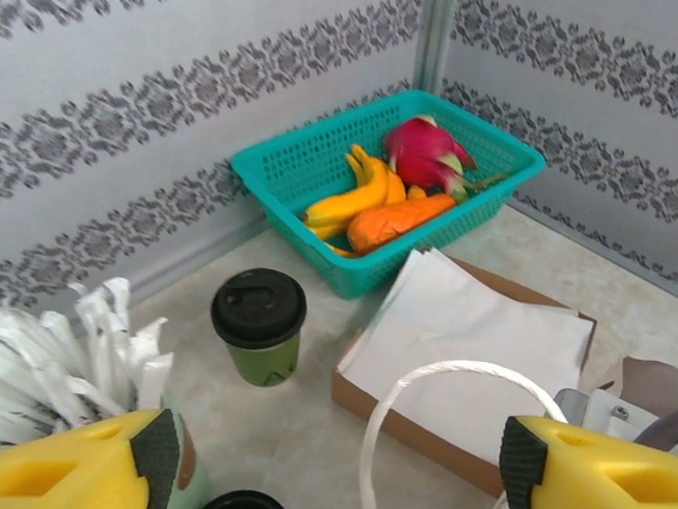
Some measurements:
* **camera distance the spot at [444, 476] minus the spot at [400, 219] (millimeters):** -127
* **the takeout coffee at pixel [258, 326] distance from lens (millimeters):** 404
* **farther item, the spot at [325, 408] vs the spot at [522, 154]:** spot at [522, 154]
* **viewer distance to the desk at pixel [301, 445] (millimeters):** 453
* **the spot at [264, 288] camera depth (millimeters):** 436
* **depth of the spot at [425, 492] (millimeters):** 423
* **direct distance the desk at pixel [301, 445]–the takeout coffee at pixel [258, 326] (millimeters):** 137
